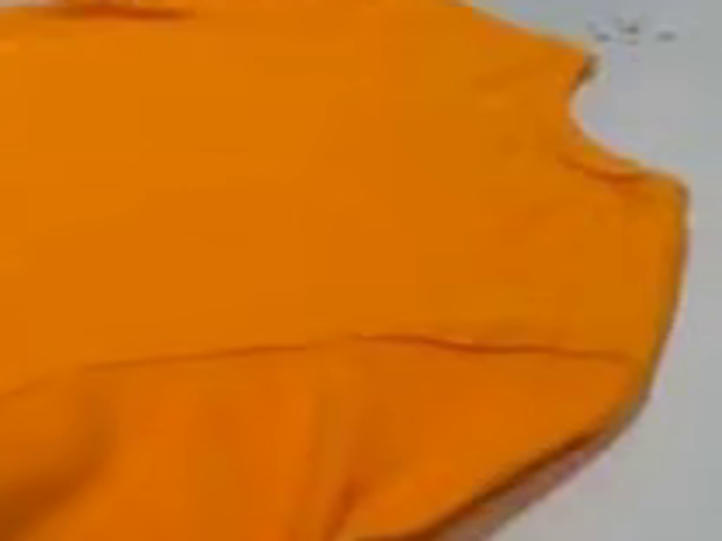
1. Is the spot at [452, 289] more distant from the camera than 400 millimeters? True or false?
False.
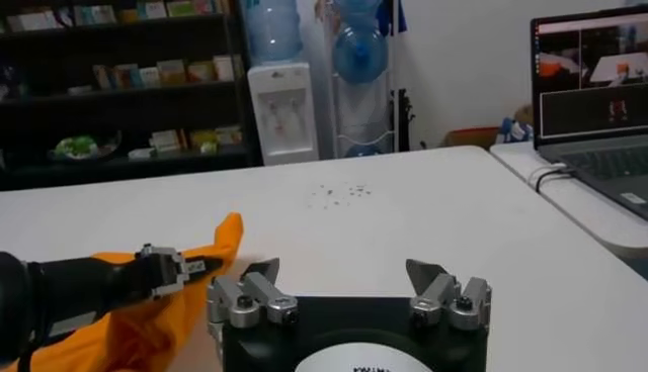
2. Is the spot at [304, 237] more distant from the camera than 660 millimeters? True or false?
False.
